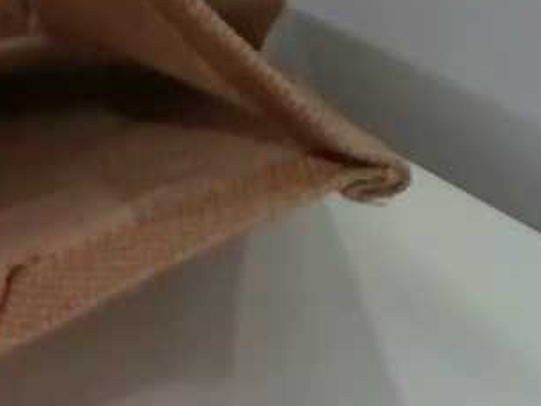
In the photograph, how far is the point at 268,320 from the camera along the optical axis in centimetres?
31.2

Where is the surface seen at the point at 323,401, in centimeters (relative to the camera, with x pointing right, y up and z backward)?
(1.4, -5.3, -28.3)

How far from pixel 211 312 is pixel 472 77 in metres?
0.159

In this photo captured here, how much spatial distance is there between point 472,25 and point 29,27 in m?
0.162

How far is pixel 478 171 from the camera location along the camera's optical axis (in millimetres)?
429

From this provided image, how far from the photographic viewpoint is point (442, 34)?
41.8cm

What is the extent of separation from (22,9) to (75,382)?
12.3 cm

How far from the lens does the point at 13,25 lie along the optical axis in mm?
348

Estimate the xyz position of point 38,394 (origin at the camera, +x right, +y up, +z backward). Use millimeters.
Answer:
(-61, -50, -285)

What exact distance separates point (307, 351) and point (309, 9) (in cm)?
22.0

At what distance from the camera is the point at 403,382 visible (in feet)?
0.952

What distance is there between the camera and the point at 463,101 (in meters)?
0.421

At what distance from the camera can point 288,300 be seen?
1.051ft

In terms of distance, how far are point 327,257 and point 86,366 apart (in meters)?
0.085

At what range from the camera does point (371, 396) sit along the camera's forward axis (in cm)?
28.5

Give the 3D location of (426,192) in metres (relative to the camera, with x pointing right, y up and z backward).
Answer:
(0.054, 0.004, -0.371)

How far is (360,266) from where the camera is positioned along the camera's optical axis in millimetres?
335
